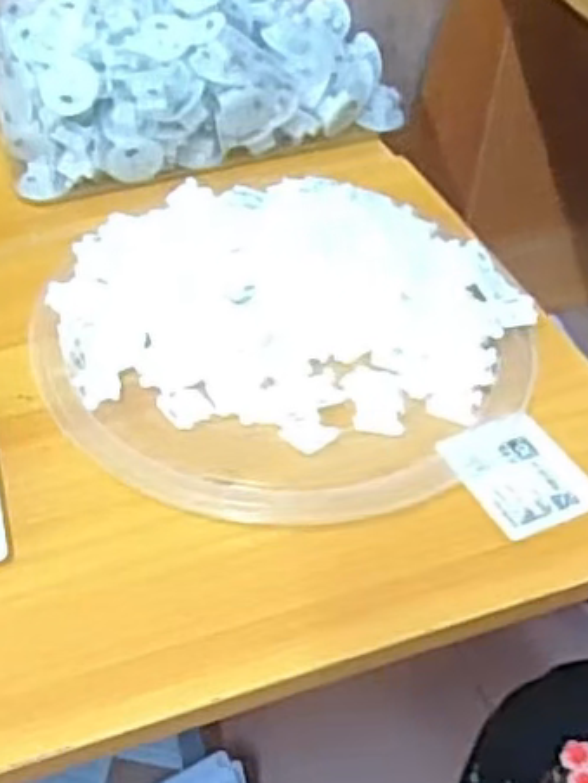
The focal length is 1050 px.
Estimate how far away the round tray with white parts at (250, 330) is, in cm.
51.7
